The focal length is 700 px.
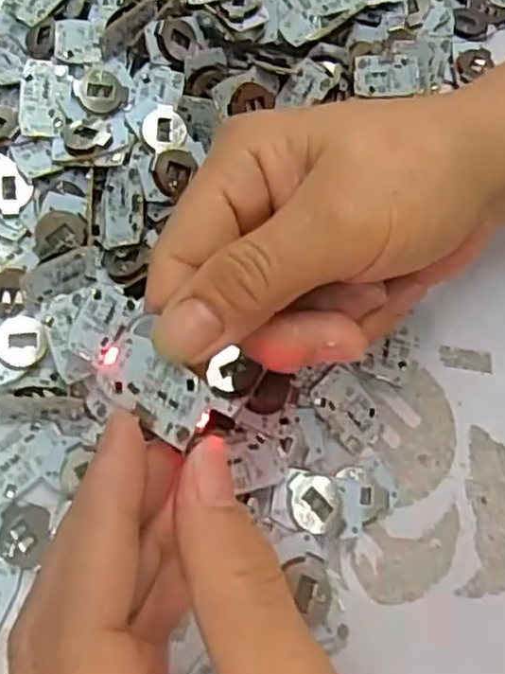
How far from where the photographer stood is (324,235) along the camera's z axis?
18.3 cm

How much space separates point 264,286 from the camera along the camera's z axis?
185 mm

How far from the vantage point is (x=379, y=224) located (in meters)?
0.186

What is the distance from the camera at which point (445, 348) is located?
11.13 inches

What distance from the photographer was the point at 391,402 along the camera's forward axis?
27.4cm

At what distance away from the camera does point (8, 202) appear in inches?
9.92

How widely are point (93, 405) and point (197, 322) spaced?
80mm

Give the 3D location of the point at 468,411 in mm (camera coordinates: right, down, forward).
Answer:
(79, 23, 277)

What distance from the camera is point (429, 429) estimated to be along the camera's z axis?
0.273 m

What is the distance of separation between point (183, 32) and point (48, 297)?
119mm

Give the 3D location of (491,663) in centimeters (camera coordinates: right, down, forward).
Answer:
(7.3, 9.6, 25.6)

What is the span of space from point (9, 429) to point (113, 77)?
5.27 inches

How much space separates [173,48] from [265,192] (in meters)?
0.104

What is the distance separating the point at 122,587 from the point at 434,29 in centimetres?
27.2

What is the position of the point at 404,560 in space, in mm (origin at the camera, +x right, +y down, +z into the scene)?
(49, 69, 261)

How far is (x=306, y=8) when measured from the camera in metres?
0.278

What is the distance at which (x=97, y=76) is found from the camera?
25.2cm
